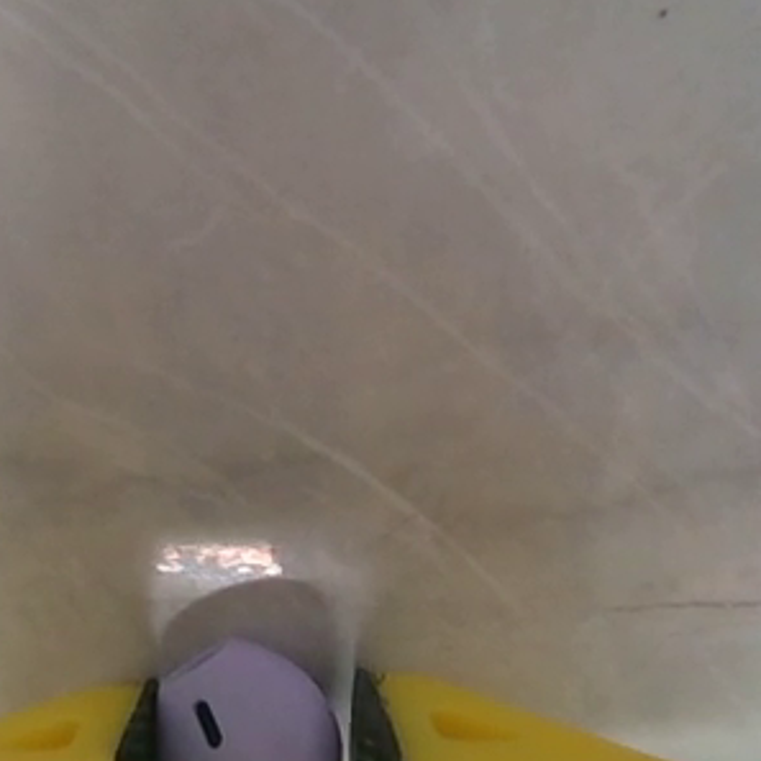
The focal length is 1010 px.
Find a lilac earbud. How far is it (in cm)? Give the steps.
Location: (244, 726)
Edge pixels: (160, 744), (339, 744)
Apparent size = 339 - 160 = 179 px
Physical size ≈ 1.5 cm
Depth = focal length · physical size / apparent size = 1010 · 1.5 / 179 = 8.5 cm
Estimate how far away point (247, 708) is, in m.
0.08
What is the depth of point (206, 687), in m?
0.09
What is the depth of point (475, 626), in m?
0.09
